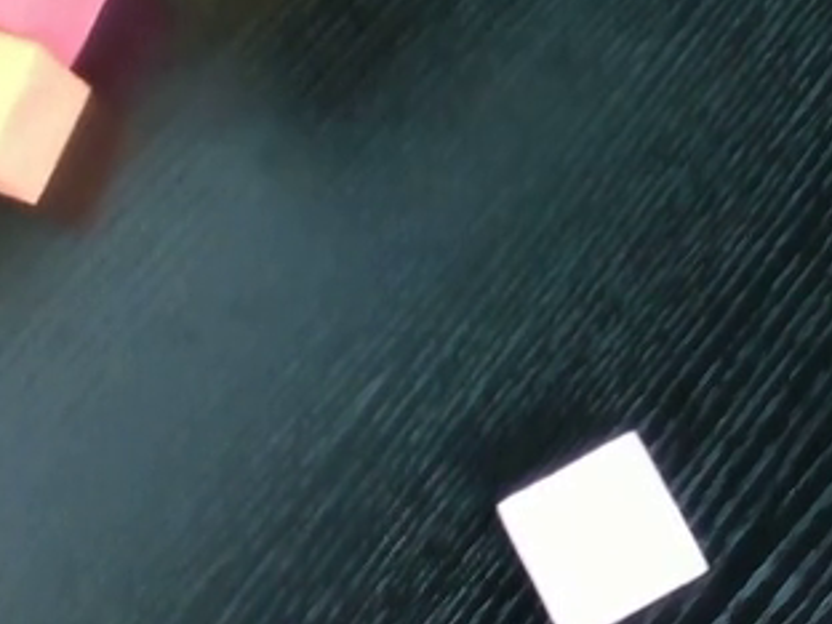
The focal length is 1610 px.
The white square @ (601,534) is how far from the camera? Roughly 0.38 m.
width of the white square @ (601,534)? That'd be about 0.04 m.
